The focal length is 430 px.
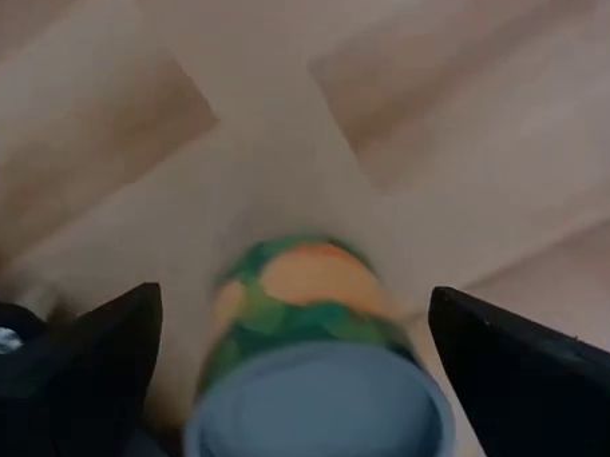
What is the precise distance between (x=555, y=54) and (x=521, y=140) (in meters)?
0.025

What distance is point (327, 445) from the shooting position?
107 millimetres

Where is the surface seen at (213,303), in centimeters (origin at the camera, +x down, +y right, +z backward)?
(2.7, -3.3, -15.1)

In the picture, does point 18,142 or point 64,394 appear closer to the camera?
point 64,394

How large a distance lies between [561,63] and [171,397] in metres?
0.174

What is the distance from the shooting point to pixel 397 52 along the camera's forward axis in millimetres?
125

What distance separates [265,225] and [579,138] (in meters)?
0.101

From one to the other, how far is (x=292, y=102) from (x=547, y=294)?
0.380ft

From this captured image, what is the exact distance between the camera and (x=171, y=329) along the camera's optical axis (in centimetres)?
15.4

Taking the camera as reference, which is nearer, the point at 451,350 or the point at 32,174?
the point at 451,350

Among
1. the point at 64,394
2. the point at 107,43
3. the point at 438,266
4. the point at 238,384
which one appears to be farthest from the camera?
the point at 438,266

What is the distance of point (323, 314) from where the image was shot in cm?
10.2

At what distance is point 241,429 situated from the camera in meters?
0.102

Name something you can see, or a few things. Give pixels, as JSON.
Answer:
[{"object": "green-and-orange can", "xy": [317, 380]}]

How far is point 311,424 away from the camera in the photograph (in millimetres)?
103

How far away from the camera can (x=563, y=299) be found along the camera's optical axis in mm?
165

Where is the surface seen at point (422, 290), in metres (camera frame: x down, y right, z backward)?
(0.022, 0.041, -0.158)

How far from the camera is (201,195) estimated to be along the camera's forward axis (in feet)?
0.444
